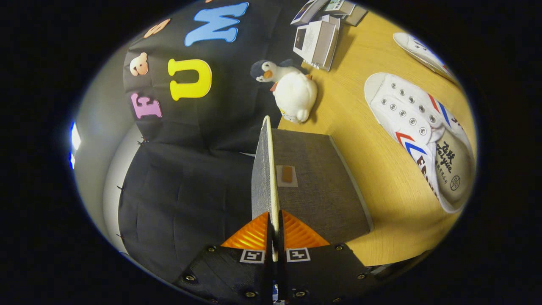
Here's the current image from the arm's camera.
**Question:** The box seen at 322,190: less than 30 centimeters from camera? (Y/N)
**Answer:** Y

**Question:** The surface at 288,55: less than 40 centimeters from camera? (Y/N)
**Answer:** N

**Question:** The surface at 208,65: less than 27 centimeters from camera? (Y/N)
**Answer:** N

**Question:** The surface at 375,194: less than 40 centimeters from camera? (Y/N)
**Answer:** Y

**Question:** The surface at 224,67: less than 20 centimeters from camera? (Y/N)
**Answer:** N

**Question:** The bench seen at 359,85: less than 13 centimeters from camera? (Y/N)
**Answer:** N

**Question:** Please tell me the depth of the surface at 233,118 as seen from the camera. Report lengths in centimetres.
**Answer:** 88.1 centimeters

